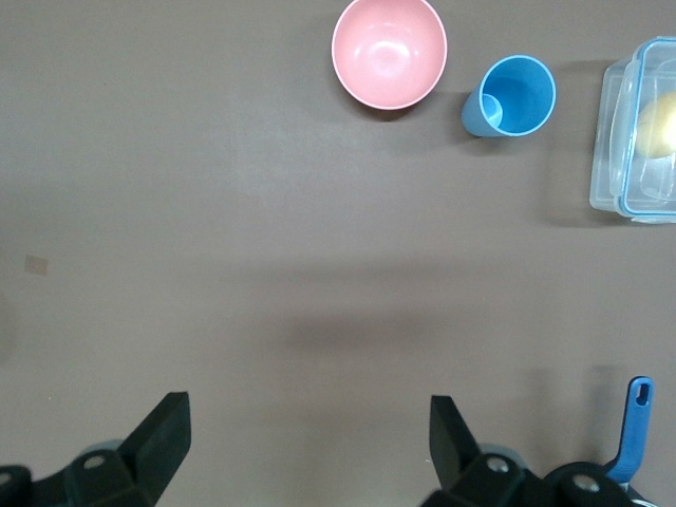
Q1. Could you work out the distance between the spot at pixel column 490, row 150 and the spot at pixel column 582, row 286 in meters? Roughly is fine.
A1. roughly 0.24 m

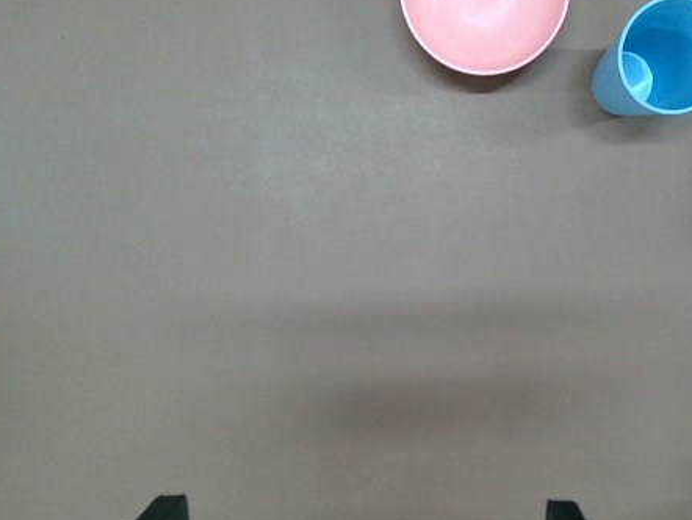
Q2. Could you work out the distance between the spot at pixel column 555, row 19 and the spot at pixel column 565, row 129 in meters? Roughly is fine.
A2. roughly 0.10 m

